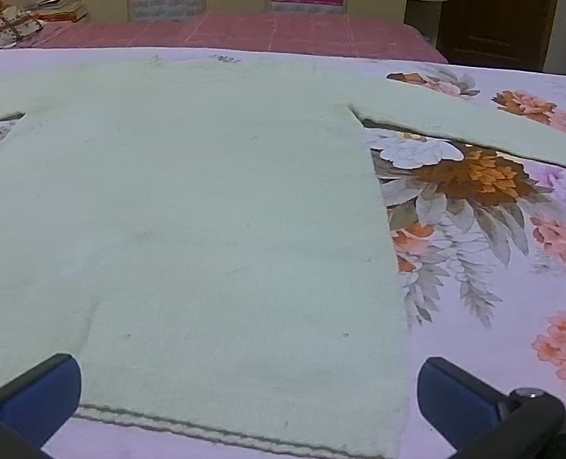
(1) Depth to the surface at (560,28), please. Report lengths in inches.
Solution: Approx. 122.1 in
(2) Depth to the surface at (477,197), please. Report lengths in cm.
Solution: Approx. 45.3 cm
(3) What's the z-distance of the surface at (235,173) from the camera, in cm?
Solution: Approx. 45.1 cm
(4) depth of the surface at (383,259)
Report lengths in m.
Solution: Approx. 0.369 m
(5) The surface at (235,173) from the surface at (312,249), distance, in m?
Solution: Approx. 0.119 m
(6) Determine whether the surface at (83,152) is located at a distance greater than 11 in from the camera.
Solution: Yes
